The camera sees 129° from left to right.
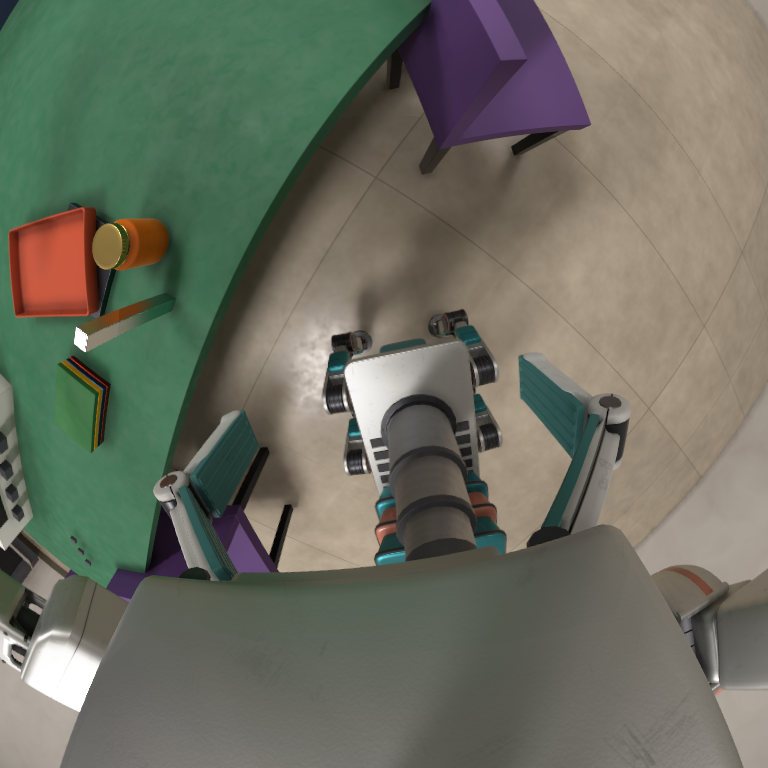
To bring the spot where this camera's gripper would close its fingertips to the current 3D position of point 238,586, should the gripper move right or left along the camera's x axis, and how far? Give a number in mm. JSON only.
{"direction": "left", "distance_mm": 25}

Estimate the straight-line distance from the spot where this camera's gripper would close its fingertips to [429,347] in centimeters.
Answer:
63.0

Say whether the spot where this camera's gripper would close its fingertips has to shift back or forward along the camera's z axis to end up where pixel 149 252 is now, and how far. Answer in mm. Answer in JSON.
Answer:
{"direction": "forward", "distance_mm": 241}

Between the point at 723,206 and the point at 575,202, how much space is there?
3.662 ft

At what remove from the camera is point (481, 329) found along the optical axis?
1.336 m

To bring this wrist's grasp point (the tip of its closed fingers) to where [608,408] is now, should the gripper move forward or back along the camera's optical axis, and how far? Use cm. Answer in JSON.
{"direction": "back", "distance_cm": 7.1}

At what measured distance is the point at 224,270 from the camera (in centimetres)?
48.4

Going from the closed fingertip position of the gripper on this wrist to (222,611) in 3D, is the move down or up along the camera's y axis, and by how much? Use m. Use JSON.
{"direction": "down", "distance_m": 0.029}

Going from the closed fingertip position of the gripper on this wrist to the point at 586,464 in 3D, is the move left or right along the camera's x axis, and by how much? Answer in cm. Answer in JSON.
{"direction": "right", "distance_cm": 5.8}

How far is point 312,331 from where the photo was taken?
1.334m

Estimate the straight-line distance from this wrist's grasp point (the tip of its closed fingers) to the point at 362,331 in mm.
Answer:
1171

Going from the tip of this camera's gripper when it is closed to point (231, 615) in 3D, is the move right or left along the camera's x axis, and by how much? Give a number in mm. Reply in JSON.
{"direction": "left", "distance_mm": 24}

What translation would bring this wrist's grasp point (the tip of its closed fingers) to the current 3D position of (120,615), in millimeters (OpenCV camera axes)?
(-264, 223, 42)

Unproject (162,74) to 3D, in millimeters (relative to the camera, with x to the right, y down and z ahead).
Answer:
(-385, -538, 325)

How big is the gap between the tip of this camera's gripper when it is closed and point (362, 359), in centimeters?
63.3

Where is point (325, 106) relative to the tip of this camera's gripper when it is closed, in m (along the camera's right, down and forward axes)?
(-0.085, -0.421, 0.212)

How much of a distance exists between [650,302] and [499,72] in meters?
1.496

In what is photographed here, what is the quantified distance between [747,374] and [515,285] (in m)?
2.079

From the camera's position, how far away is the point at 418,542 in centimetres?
47.8

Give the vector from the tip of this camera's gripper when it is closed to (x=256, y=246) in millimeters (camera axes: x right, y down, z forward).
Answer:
(-210, -238, 335)
